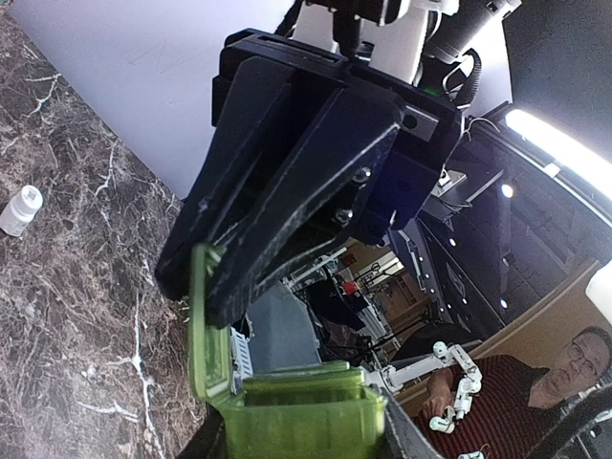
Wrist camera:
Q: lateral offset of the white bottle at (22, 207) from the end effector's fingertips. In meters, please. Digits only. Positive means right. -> -0.250
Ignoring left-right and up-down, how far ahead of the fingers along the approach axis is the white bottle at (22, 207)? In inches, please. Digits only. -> 5.8
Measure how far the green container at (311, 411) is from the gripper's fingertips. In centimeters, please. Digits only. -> 3.1
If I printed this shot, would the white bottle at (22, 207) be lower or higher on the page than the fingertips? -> higher
